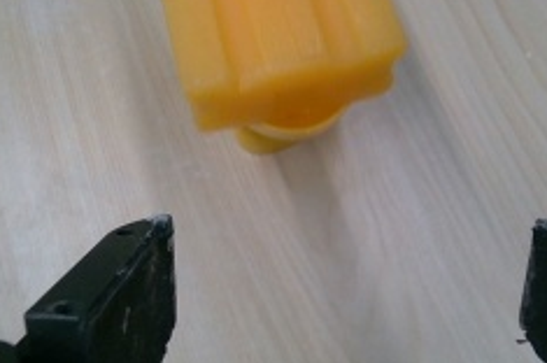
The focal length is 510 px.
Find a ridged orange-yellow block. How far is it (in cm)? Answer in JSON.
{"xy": [287, 40], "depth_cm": 15.4}
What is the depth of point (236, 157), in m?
0.237
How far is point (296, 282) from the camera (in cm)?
21.9
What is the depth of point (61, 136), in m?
0.239
